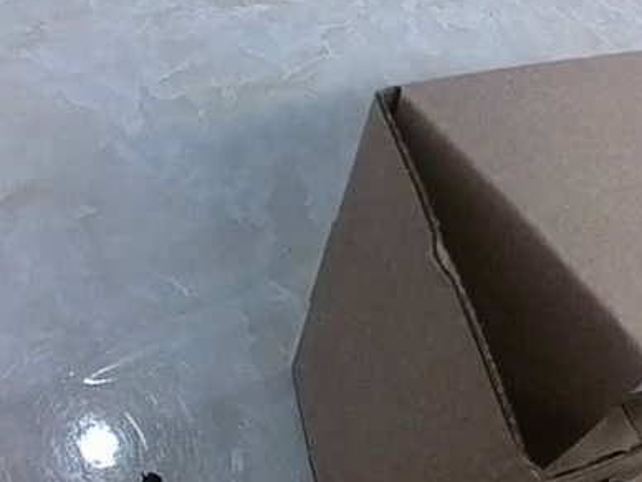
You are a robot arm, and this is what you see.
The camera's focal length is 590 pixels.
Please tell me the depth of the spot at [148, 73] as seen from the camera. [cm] The spot at [148, 73] sits about 20.8 centimetres away.
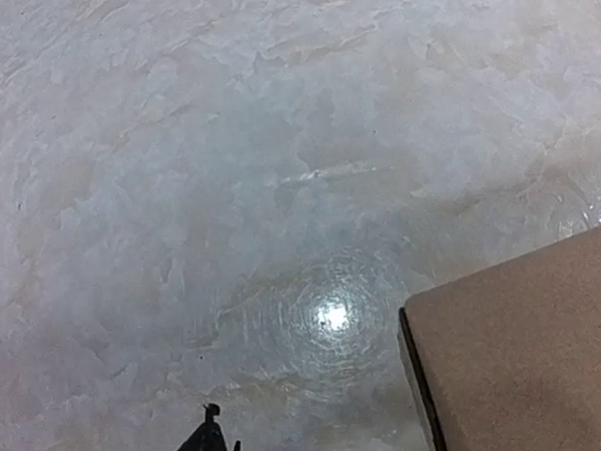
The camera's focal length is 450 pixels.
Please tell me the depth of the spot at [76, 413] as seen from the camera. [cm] The spot at [76, 413] sits about 22.0 centimetres away.
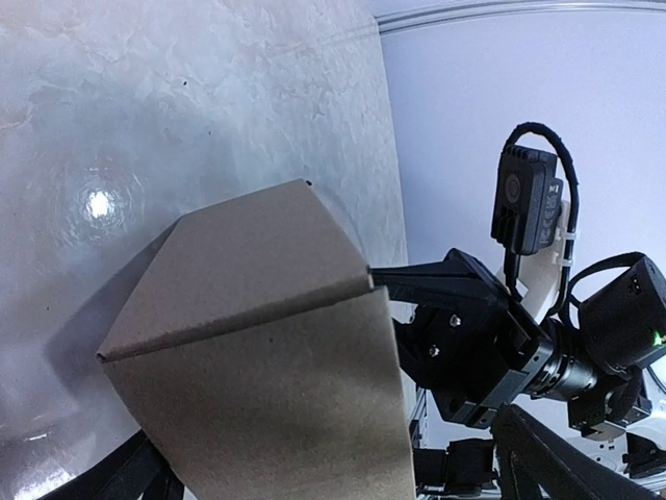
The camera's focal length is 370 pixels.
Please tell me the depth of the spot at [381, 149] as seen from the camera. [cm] The spot at [381, 149] sits about 50.9 centimetres away.
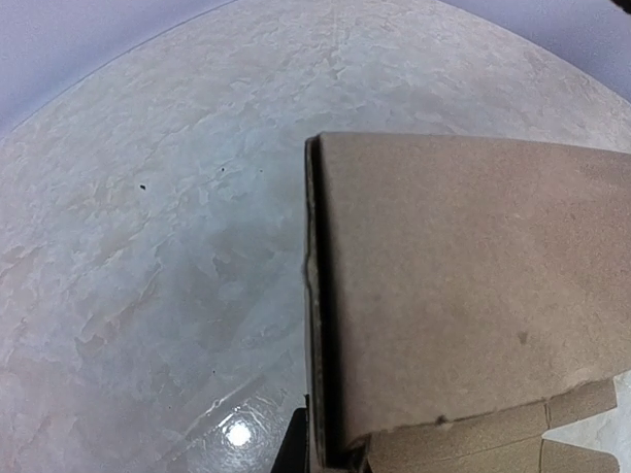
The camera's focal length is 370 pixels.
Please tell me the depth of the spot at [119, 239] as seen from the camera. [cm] The spot at [119, 239] sits about 23.8 centimetres away.
